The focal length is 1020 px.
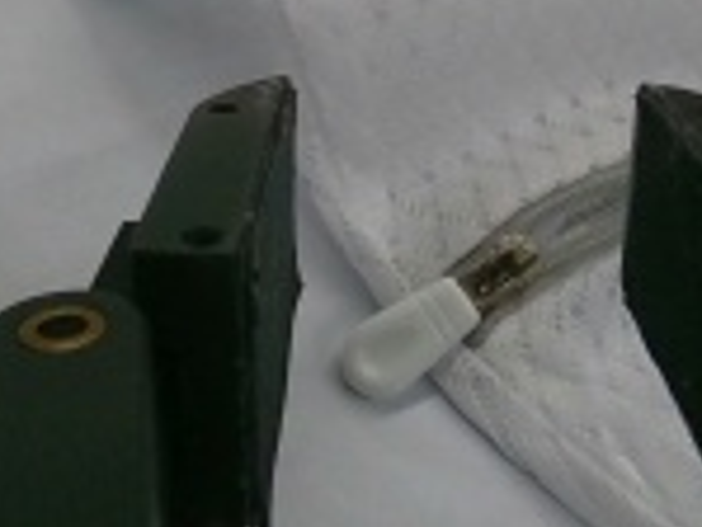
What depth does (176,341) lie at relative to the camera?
79 mm

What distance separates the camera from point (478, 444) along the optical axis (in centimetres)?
15.2

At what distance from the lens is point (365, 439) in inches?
5.80

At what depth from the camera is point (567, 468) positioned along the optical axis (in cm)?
15.1

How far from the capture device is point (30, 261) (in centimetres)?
14.5

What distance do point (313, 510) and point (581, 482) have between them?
0.039m

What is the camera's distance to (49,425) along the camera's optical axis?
63mm

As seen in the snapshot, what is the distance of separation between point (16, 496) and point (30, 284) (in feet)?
0.295

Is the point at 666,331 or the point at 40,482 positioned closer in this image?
the point at 40,482

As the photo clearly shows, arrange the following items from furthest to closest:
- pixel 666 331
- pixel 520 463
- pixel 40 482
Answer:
pixel 520 463, pixel 666 331, pixel 40 482

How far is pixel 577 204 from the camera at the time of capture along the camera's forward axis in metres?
0.175

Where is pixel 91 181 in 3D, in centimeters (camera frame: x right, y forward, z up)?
(-3.9, 15.5, 1.3)

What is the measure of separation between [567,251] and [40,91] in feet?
0.295

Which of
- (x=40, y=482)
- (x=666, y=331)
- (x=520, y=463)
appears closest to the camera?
(x=40, y=482)

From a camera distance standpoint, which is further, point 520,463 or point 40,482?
point 520,463

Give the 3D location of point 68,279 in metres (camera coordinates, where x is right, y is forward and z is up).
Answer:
(-0.040, 0.146, -0.002)

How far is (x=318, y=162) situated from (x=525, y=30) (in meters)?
0.046

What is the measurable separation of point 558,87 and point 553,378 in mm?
58

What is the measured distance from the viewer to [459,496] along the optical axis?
0.484 ft

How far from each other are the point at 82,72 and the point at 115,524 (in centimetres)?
12.2

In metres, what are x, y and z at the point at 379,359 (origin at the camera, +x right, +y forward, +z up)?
(0.004, 0.151, -0.014)

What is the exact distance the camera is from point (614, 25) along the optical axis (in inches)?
7.45
